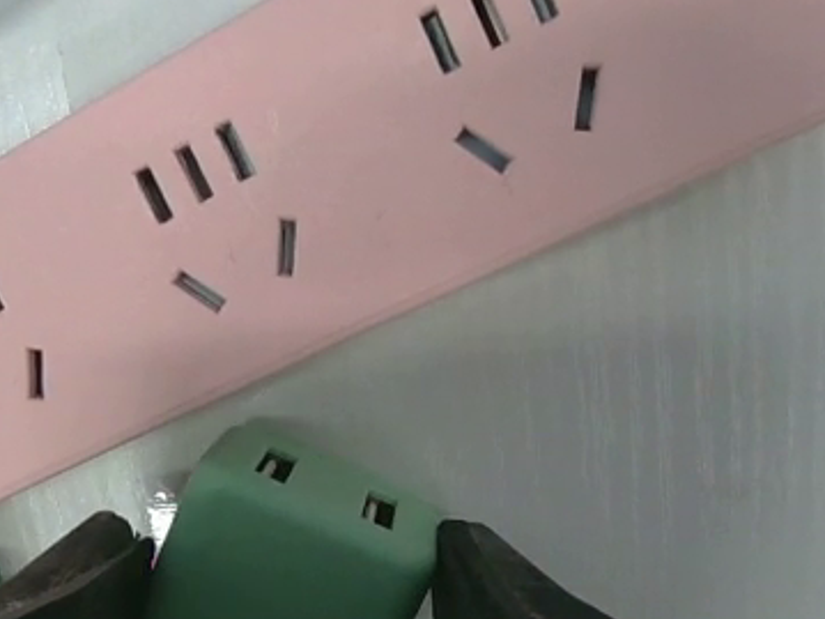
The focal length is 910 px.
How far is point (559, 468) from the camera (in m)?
0.15
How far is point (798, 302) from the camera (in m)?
0.14
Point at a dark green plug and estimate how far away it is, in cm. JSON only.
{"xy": [276, 617], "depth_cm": 13.3}
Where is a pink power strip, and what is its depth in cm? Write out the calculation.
Location: (267, 203)
Edge pixels: (255, 8), (395, 313)
Size in the image = √((395 - 255)² + (313 - 8)²) = 336 px
True size ≈ 4.3 cm
Depth = focal length × true size / size in the image = 910 × 4.3 / 336 = 11.6 cm
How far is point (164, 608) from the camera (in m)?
0.13
